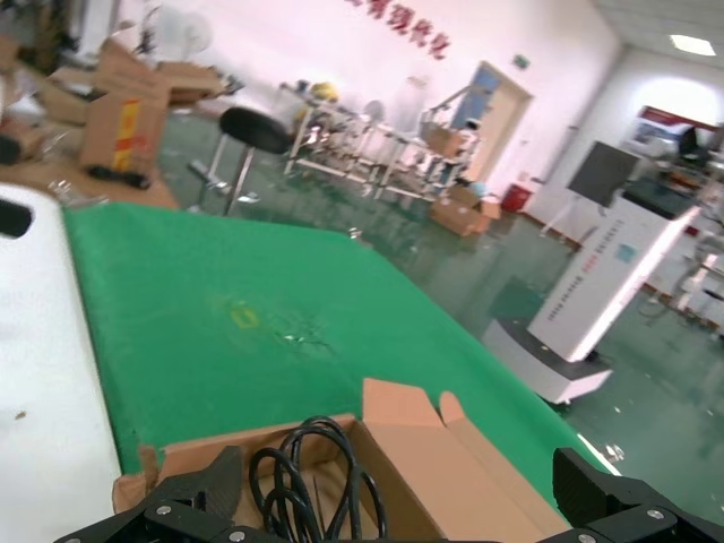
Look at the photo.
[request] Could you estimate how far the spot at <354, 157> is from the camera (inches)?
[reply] Looks like 194.4 in.
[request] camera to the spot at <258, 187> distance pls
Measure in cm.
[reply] It's 369.4 cm away.
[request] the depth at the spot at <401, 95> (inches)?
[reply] Around 204.8 in.
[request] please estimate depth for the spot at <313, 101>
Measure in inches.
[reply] Close to 179.9 in.
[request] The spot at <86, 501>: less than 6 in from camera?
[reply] no
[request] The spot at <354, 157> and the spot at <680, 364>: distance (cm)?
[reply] Looks like 377.4 cm.
